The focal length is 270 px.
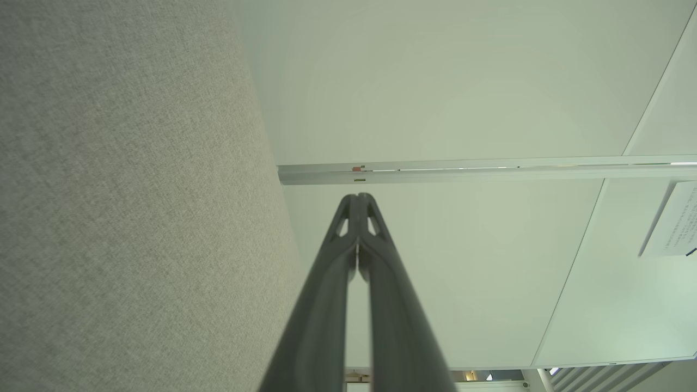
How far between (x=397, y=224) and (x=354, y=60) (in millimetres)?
480

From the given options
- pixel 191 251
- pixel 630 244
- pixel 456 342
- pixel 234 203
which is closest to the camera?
pixel 191 251

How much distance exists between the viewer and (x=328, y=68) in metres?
0.630

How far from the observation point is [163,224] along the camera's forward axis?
185 millimetres

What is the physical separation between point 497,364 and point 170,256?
140.3 cm

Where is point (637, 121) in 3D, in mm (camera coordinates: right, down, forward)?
(688, -157, 596)

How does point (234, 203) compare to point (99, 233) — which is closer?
point (99, 233)

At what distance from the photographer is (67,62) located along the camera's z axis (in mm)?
125

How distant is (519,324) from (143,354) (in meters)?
1.204

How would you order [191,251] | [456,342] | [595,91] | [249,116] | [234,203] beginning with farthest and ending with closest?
[456,342], [595,91], [249,116], [234,203], [191,251]

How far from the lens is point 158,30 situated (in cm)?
18.4

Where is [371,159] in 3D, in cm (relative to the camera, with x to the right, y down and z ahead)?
(6.6, -7.6, 74.2)

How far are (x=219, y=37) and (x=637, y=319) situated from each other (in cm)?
152.5

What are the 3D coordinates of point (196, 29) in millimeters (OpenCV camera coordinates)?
(-132, -138, 227)

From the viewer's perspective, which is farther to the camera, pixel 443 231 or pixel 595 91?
pixel 443 231

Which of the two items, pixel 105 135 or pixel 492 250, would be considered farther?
pixel 492 250

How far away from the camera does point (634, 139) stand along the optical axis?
2.027ft

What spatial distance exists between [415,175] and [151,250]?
64.5cm

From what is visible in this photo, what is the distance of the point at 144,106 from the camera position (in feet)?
0.561

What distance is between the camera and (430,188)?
75.0 cm

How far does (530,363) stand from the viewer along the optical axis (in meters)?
1.105

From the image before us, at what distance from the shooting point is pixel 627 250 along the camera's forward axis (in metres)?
0.778

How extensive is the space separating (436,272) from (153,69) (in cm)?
91.9
